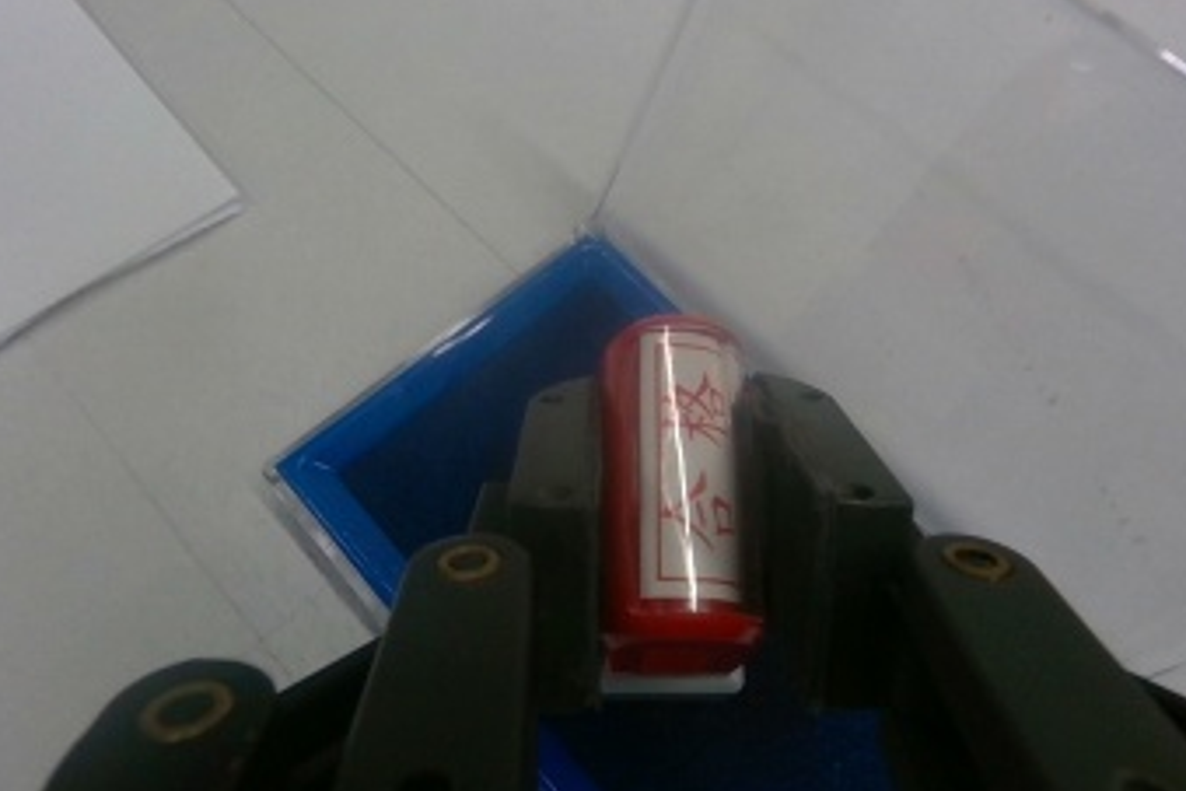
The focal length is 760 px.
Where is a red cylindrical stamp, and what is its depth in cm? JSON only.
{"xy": [683, 628], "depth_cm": 8.5}
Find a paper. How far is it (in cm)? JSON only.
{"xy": [40, 173], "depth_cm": 18.2}
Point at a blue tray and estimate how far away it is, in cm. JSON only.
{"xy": [383, 477], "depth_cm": 14.4}
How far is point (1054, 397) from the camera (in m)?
0.178
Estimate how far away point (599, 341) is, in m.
0.160
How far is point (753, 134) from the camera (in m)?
0.203
